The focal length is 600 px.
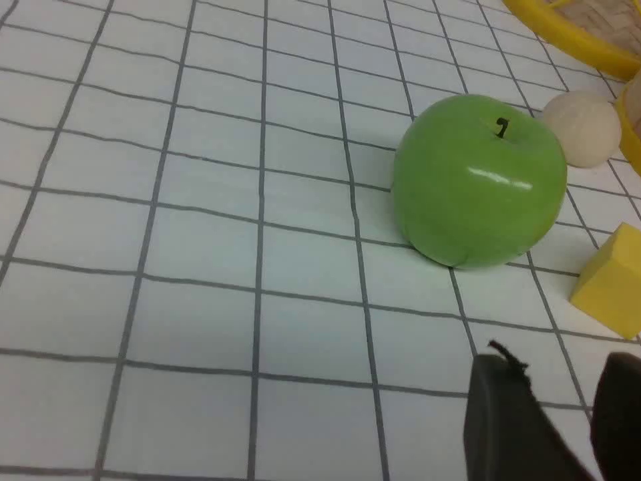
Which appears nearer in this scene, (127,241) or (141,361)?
(141,361)

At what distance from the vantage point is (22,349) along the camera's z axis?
0.199 meters

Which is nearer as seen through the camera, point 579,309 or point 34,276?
point 34,276

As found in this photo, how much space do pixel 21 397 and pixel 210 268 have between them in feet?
0.274

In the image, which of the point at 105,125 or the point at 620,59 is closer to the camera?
the point at 105,125

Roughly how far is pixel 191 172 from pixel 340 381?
0.398 ft

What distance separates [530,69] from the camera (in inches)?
18.47

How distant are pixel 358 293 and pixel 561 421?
0.097 m

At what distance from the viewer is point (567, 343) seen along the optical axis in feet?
0.910

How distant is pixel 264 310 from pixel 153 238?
0.181 feet

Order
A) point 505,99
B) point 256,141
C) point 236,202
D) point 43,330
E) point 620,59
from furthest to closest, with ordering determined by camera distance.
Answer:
point 620,59
point 505,99
point 256,141
point 236,202
point 43,330

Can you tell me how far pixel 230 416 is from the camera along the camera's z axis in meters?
0.204

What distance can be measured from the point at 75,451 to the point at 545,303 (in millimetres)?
215

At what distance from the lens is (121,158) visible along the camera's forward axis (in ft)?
0.897

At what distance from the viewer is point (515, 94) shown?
1.421 ft

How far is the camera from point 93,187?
0.256 metres

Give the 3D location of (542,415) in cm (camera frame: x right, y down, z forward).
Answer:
(3.5, 2.7, 9.5)

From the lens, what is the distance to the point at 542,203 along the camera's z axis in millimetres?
254

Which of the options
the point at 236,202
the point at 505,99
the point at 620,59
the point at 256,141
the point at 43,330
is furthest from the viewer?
the point at 620,59

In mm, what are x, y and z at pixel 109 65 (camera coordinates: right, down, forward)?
(-111, -92, 319)

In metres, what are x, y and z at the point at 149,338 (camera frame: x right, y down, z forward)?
(-0.061, 0.035, 0.215)

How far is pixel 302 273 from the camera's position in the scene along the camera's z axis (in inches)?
10.15

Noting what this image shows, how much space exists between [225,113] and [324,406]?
171 mm
